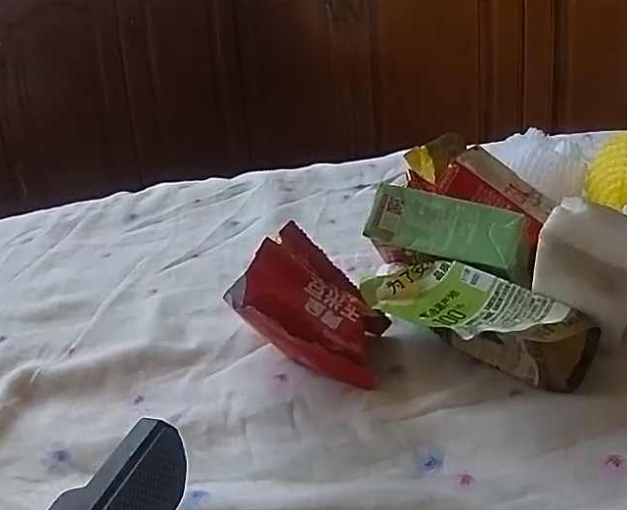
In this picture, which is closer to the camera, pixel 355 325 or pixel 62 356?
pixel 355 325

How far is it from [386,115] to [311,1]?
34.9 centimetres

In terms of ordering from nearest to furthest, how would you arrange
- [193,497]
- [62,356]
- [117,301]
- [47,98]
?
[193,497], [62,356], [117,301], [47,98]

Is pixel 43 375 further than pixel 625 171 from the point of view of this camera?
No

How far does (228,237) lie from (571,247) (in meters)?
0.269

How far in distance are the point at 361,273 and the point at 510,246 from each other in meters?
0.108

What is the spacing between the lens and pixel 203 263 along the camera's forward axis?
437 millimetres

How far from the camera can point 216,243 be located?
463mm

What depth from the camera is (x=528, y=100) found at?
109.0cm

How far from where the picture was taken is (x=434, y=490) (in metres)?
0.232

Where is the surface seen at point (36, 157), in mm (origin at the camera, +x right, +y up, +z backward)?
(-685, 229, -1384)

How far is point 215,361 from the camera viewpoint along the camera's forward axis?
1.082ft

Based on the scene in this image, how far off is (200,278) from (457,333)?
0.192 meters

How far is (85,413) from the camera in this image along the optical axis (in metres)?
0.302

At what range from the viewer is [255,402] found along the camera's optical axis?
11.65 inches

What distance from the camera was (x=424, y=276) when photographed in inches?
12.87

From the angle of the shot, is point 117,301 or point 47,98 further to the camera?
point 47,98

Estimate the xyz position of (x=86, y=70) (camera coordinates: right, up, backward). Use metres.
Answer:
(-0.579, 0.444, -1.412)

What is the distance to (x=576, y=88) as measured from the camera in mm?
1005

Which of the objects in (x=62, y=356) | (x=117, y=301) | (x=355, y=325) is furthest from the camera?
(x=117, y=301)

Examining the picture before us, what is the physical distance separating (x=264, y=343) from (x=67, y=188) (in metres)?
1.286

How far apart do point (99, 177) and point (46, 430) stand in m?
1.312

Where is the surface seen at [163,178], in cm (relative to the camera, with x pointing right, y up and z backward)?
(-41.1, 20.3, -163.5)
